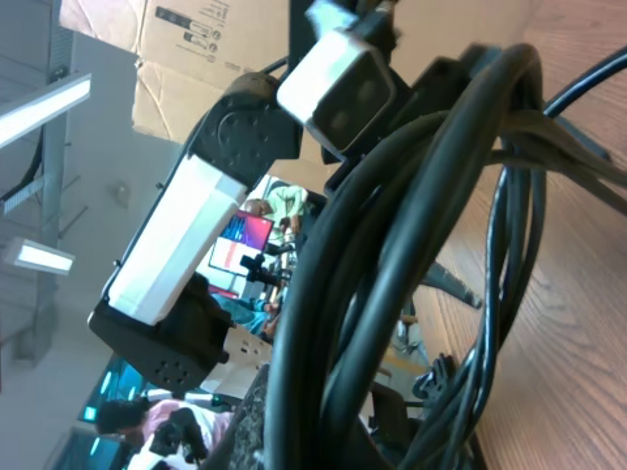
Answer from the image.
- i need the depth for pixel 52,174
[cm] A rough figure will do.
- Roughly 394 centimeters
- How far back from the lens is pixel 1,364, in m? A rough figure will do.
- Roughly 4.28 meters
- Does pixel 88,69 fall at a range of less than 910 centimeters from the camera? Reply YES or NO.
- YES
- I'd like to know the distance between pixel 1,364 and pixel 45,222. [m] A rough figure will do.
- Roughly 1.58 meters
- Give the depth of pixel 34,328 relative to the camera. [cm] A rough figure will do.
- Roughly 453 centimeters
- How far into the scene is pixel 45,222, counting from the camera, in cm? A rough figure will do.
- Roughly 405 centimeters
